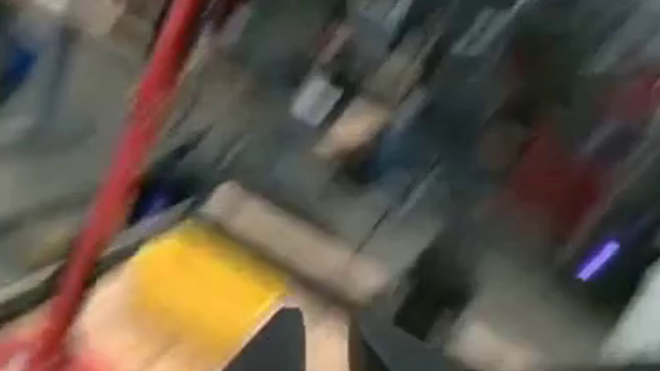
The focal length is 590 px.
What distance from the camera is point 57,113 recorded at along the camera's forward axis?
3.055m

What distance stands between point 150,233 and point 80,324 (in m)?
0.225

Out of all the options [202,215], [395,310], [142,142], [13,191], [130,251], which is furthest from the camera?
[13,191]

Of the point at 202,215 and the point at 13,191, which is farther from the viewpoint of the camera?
the point at 13,191

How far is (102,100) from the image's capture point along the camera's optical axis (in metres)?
3.668

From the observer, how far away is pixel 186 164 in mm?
1520

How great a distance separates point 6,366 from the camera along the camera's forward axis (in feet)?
1.525

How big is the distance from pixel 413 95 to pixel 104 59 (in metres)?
2.211

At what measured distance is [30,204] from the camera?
7.610 ft

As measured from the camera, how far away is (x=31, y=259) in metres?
2.013

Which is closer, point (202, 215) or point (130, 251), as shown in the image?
point (130, 251)

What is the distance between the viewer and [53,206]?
7.825 feet

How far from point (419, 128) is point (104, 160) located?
2.008 metres

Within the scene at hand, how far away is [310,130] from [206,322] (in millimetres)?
1793

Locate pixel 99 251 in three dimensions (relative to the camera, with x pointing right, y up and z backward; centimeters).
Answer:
(-17.9, -5.1, -43.9)

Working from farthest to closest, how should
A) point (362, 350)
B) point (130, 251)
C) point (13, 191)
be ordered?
1. point (13, 191)
2. point (130, 251)
3. point (362, 350)

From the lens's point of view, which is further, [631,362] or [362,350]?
[631,362]

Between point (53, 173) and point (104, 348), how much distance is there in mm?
2307

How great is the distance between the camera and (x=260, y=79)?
7.384ft

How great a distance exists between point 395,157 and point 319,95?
58.54 inches

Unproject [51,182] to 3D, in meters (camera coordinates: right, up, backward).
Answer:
(-1.248, 0.014, -2.544)

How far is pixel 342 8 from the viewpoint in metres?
4.001

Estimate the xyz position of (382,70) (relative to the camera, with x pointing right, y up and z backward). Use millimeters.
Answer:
(333, 746, -3979)
